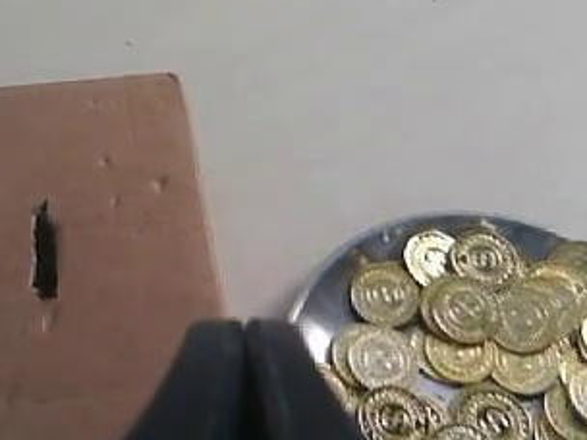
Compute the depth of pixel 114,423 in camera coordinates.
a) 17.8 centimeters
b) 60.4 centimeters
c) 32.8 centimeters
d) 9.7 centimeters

c

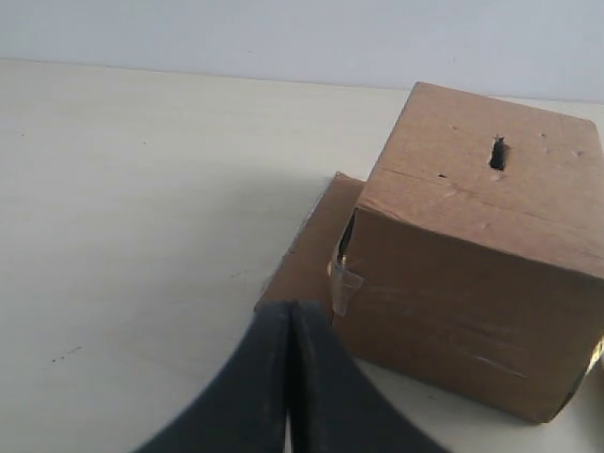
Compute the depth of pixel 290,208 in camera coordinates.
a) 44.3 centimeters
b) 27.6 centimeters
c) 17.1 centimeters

a

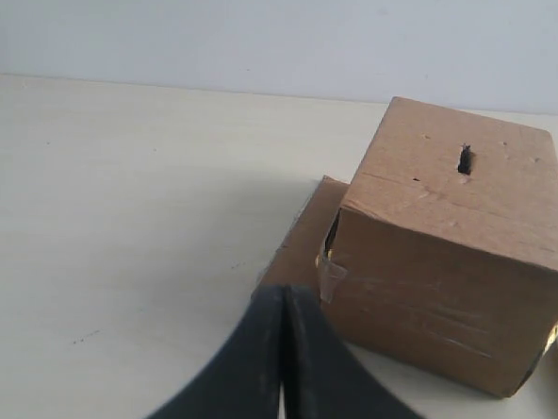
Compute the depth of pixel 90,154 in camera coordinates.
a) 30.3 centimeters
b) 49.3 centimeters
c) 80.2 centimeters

b

